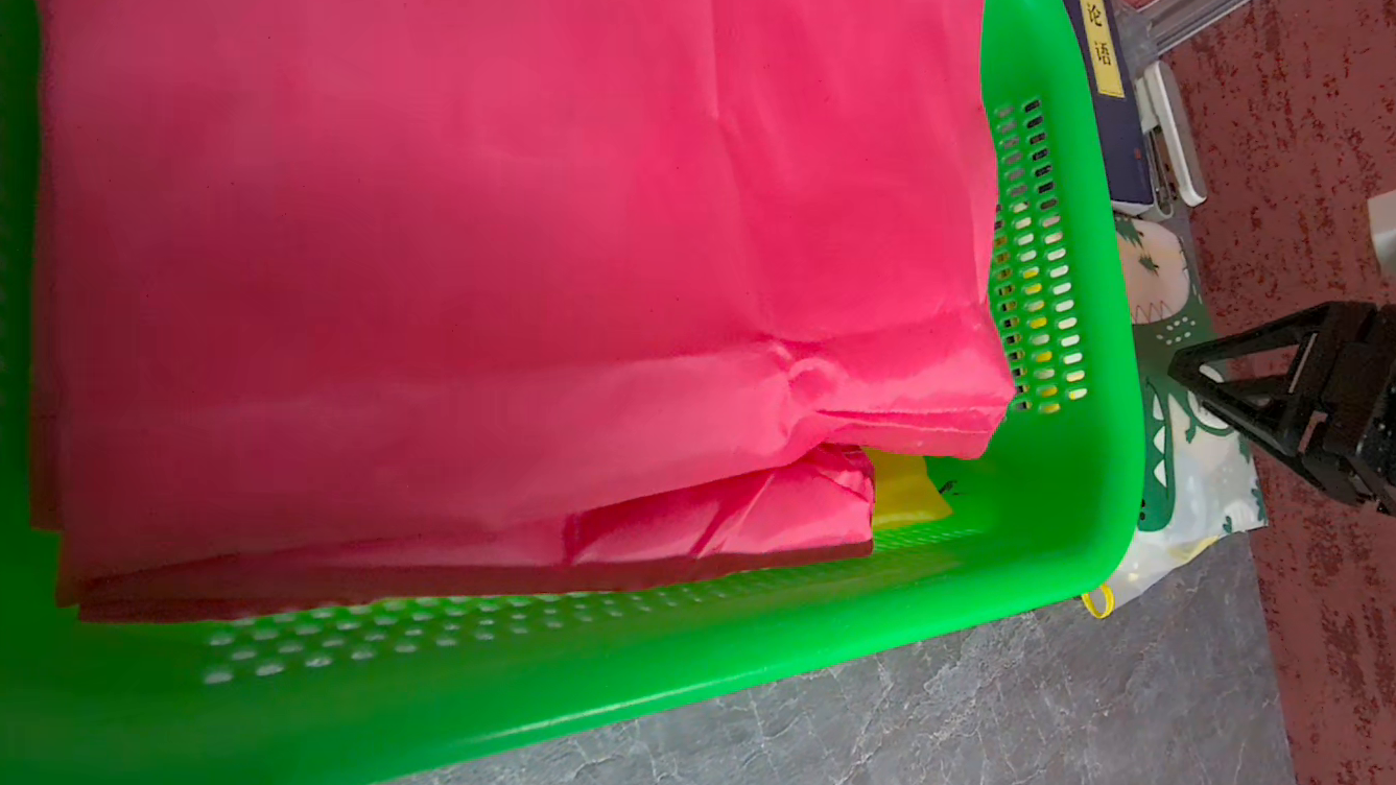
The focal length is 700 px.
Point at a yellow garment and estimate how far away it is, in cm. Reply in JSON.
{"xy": [911, 504], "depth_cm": 29.5}
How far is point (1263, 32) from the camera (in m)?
0.619
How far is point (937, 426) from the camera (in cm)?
24.2
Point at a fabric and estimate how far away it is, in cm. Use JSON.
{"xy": [493, 165], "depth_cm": 15.9}
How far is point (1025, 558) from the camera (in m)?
0.238
